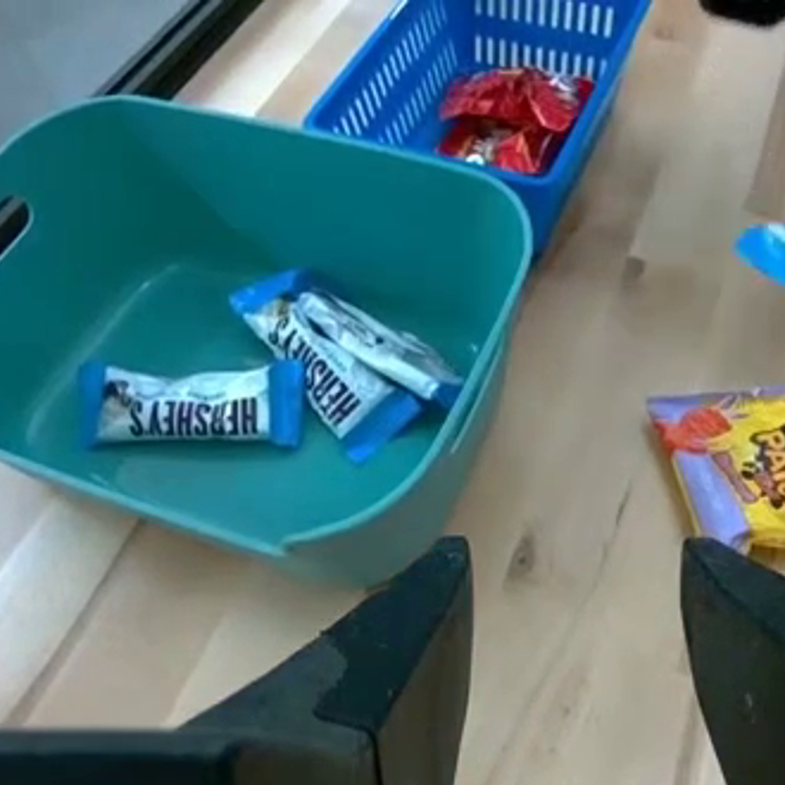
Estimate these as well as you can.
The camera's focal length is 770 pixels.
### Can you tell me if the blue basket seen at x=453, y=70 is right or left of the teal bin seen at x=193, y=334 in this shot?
right

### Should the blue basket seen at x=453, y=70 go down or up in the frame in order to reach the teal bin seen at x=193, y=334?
down

